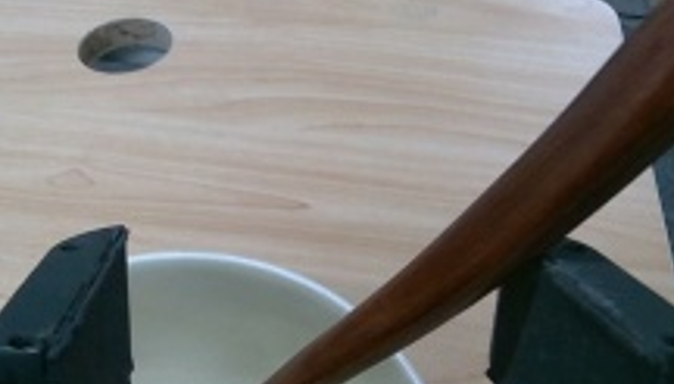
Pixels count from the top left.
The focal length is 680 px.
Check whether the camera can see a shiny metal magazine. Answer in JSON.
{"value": false}
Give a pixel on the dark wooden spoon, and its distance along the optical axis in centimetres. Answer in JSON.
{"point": [469, 245], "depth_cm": 9}
